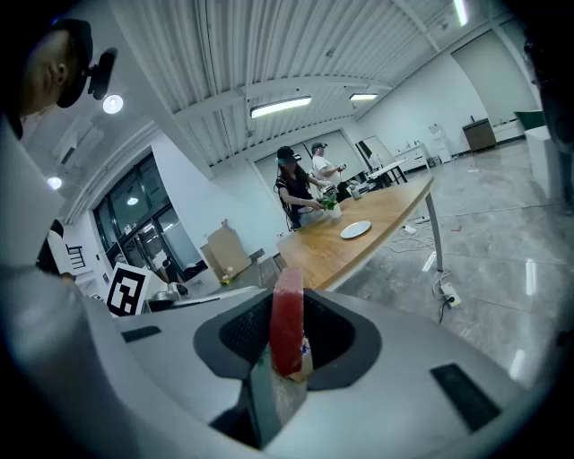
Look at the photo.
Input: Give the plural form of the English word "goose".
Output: Geese
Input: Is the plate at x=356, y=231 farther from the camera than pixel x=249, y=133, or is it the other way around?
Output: pixel x=249, y=133
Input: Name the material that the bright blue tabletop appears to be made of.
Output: It looks like wood, but it's light brown, not blue.
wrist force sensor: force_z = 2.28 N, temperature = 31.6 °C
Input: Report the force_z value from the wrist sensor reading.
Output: The wrist sensor's force_z value is 2.28 N.
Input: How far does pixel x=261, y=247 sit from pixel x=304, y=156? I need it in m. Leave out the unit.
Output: 2.95
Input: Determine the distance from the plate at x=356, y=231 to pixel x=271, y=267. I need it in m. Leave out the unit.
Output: 2.21
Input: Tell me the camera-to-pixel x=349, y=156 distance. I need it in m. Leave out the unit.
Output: 4.24
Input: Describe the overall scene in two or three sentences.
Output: A wide-angle view shows a bright indoor room with white walls, a ribbed white ceiling and a shiny grey floor. Two people wearing caps stand behind a wooden table, and a gripper in the foreground has a reddish object between its jaws. A black-and-white square marker is visible on the left.
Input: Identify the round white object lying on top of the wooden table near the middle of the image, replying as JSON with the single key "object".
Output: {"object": "plate"}
